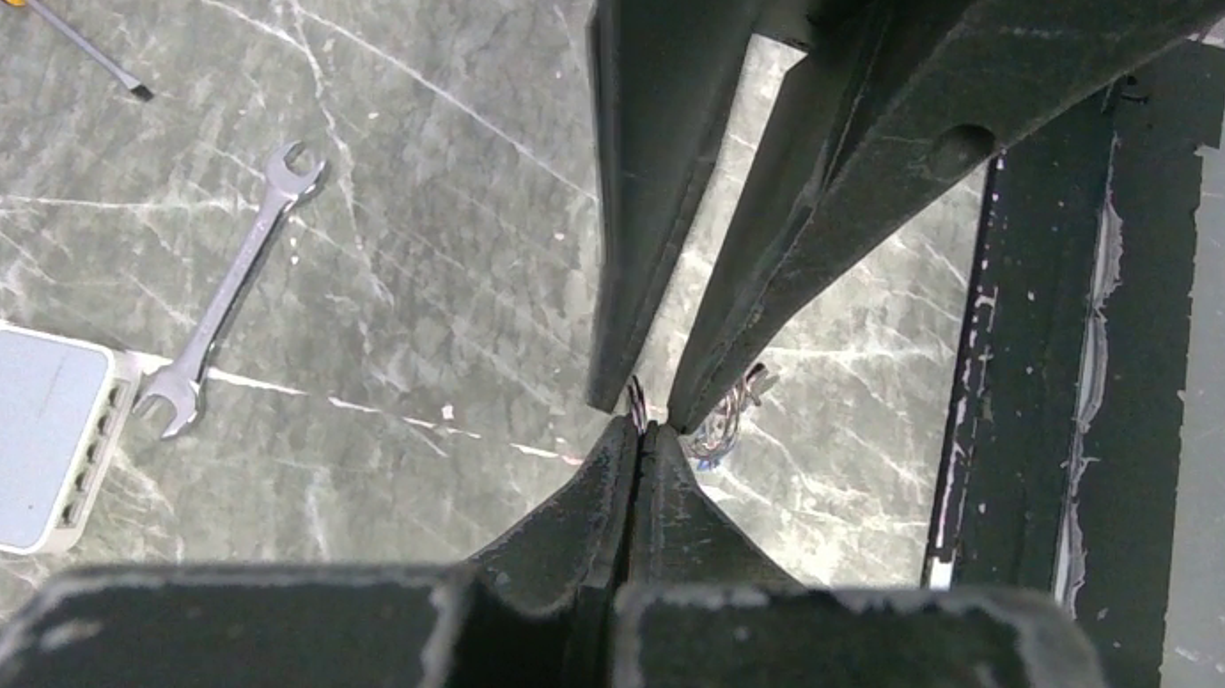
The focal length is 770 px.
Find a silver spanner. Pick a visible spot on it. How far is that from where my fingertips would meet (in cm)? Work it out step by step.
Where the fingertips would meet: pixel (647, 435), depth ≈ 14.9 cm
Silver spanner: pixel (241, 270), depth ≈ 41.0 cm
Ahead = object depth − fingertip depth = 41.0 − 14.9 = 26.1 cm
Right of the fingertips ≈ -23.0 cm
Down from the fingertips ≈ -5.8 cm
Distance = √(ahead² + right² + down²) = √(26.1² + (-23.0)² + (-5.8)²) = 35.3 cm
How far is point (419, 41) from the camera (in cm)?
44.5
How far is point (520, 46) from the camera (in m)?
0.445
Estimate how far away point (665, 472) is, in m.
0.111
